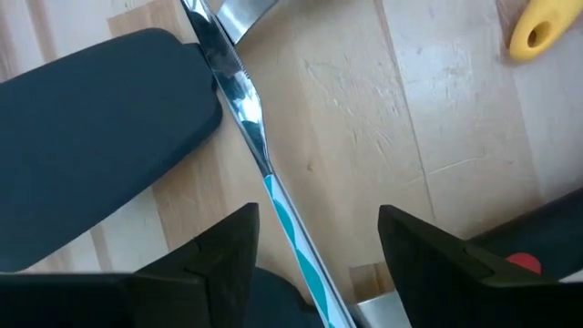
> In order to align with the yellow spoon at pixel (x=549, y=15), should the arm translate left or right? Format: JSON
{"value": "right"}
> Identify whether the end effector should move up or down in the wrist image to point at the yellow spoon at pixel (x=549, y=15). Format: JSON
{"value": "up"}
> Compute the depth of the yellow spoon at pixel (x=549, y=15) in camera coordinates. In centimeters, please. Roughly is fine. Format: JSON
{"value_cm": 11}
